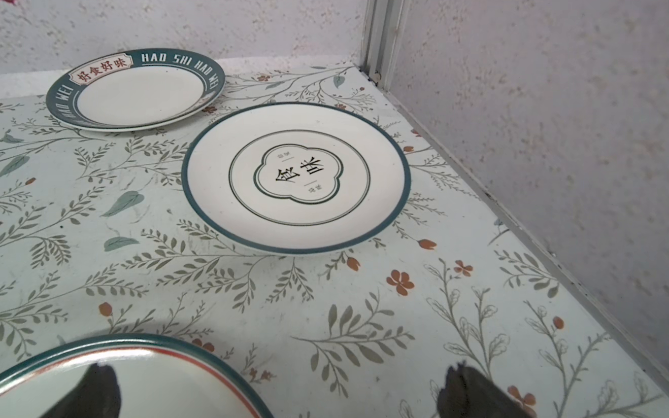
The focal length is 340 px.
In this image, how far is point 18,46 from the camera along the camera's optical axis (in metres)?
0.342

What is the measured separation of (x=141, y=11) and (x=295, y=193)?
1.013 feet

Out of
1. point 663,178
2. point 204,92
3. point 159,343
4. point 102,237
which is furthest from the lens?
point 204,92

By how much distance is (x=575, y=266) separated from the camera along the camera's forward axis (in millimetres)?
310

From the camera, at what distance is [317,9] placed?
45.2 centimetres

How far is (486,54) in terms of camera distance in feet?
1.159

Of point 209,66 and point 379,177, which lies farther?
point 209,66

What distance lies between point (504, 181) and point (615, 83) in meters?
0.117

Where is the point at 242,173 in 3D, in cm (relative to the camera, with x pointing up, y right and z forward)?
(2.8, -7.8, 27.6)

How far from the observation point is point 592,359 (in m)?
0.211

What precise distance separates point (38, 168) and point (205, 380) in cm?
24.2

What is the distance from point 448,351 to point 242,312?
0.385ft

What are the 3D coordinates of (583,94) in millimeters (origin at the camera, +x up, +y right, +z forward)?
(83, 185, 283)

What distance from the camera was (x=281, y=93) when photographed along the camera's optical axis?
0.387 m

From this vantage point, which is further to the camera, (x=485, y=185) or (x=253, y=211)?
(x=485, y=185)

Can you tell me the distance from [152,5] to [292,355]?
40.6 cm

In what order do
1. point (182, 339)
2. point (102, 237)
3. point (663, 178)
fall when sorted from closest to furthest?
point (182, 339) < point (102, 237) < point (663, 178)

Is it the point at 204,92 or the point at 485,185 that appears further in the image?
the point at 485,185

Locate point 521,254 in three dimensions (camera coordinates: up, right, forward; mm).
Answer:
(-29, 126, 258)

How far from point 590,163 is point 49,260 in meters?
0.394

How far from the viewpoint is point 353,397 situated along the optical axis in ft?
0.585

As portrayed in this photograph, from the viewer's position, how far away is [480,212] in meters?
0.282

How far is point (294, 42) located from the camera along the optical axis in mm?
467
